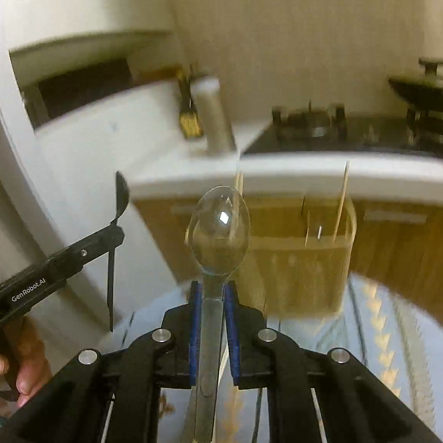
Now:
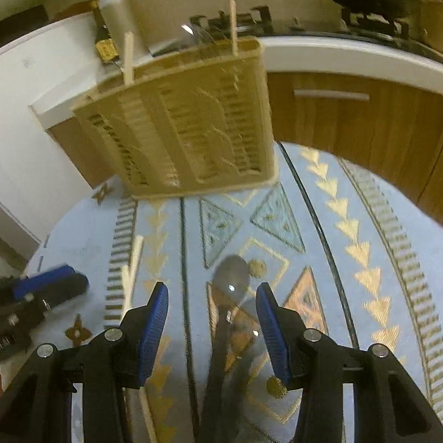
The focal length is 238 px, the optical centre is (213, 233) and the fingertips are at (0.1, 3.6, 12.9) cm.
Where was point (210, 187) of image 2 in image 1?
[289, 312]
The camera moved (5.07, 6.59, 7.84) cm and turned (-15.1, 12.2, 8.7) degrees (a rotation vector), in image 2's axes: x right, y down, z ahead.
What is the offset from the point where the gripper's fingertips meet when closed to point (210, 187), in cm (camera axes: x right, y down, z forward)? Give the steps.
In image 1: (289, 312)
Lens distortion: too large to triangulate
Depth ≈ 26.2 cm
Right of the camera = (x - centre x) × depth / focal length = (210 - 213) × 26.2 / 238 = -0.3 cm
Down from the camera = (y - centre y) × depth / focal length = (187 - 233) × 26.2 / 238 = -5.1 cm
From the fingertips = (right, down, depth) - fingertips = (-0.3, -5.1, 26.2) - (0.1, 3.6, 12.9) = (-0.4, -8.7, 13.3) cm
Between the fingers? no
